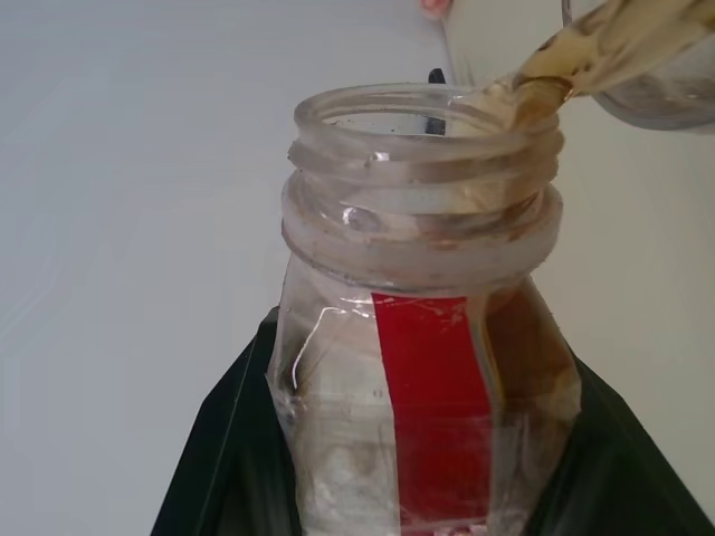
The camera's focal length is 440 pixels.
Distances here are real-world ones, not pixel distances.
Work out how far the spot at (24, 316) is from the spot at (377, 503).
Estimated: 61.4 centimeters.
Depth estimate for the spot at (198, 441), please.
The depth is 6.1 centimeters.
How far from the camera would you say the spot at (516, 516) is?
Maybe 6.4 centimeters.
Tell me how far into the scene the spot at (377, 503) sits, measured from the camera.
Maybe 6.3 centimeters.
